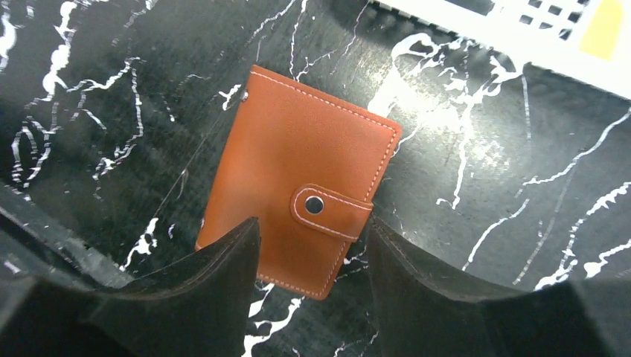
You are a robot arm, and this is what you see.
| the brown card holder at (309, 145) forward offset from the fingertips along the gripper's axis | 3.4 centimetres. |
